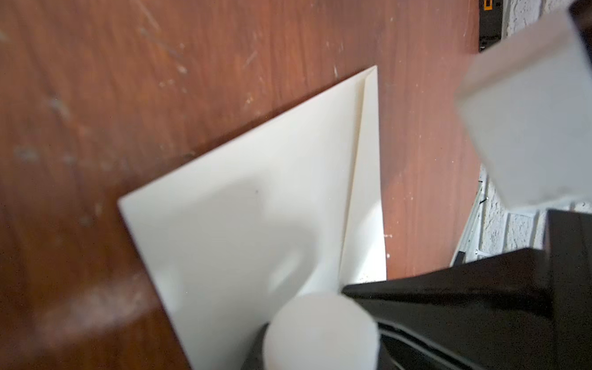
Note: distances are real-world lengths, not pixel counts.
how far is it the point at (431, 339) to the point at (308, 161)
Roughly 6.7 centimetres
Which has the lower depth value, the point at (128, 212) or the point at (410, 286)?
The point at (128, 212)
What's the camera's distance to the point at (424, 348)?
Roughly 10.4 centimetres
